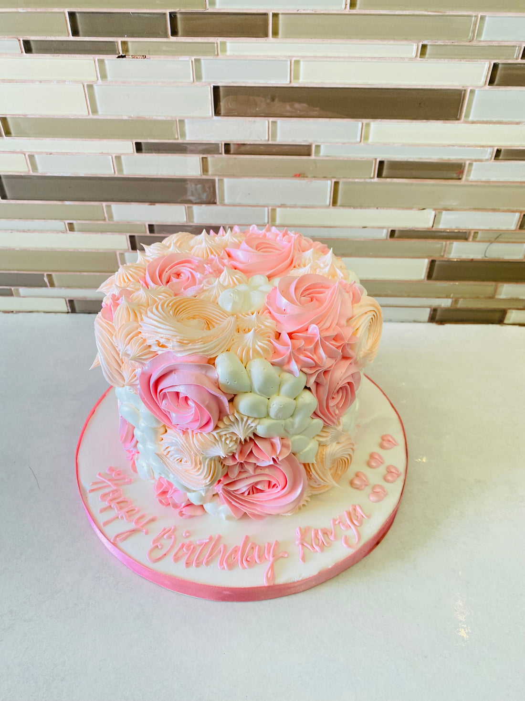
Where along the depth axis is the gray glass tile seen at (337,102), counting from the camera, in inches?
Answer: Maybe 27.2 in.
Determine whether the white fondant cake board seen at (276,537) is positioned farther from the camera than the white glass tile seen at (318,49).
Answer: no
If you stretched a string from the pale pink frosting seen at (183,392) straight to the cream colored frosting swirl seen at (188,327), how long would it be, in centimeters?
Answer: Close to 4.5 cm.
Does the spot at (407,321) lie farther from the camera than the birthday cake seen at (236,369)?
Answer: yes
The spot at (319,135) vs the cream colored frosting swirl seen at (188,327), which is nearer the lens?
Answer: The cream colored frosting swirl seen at (188,327) is closer.
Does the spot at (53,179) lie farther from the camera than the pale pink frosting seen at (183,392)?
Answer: yes
